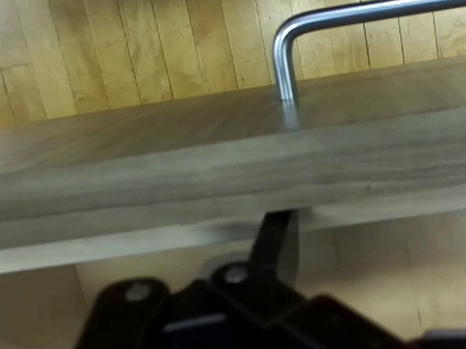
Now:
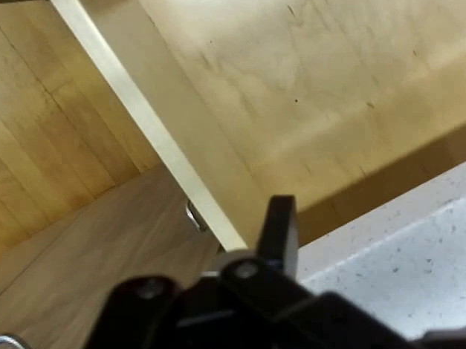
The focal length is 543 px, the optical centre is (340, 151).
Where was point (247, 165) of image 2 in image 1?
hidden
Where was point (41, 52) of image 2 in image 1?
[10, 23]
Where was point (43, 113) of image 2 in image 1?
out of view
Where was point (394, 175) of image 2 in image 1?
out of view
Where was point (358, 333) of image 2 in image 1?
on the gripper
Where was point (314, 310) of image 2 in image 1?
on the gripper
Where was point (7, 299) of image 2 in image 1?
out of view
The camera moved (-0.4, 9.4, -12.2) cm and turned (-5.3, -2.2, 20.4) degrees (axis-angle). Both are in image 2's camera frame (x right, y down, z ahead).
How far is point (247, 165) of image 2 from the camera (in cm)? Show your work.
In image 1: hidden, so can't triangulate
Depth ≈ 40.7 cm
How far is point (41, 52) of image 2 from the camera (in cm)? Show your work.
In image 1: (10, 23)
Lens distortion: small
Corrected for the turn = (10, 23) rotated by (5.3, 2.2, -20.4) degrees = (0, 94)
Parallax in y = 94 − 52 = 42 px
Pixels from centre = 94 − 151 = -57 px
Depth = (focal length × move down − pixels from centre × move ahead) / parallax = (543 × 9.4 − (-57) × (-12.2)) / 42 = (5104.2 − 695.4) / 42 = 4408.8 / 42 = 105.0 cm
